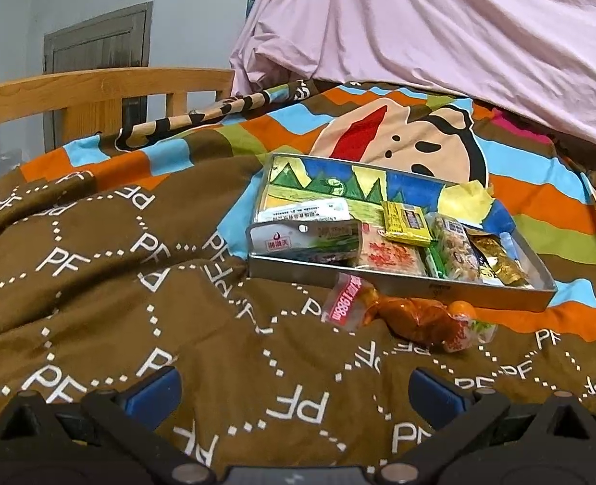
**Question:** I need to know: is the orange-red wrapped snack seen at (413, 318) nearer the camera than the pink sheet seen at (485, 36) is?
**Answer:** Yep.

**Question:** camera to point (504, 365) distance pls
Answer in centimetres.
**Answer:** Approx. 26.4 cm.

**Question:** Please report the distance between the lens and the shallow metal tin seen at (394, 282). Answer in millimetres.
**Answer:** Approx. 316 mm.

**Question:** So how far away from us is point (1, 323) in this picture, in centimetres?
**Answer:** Approx. 16.2 cm.

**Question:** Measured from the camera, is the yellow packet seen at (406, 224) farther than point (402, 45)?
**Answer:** Nope.

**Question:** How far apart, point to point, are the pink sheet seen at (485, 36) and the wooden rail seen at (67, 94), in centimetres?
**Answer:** Approx. 84.3 cm.

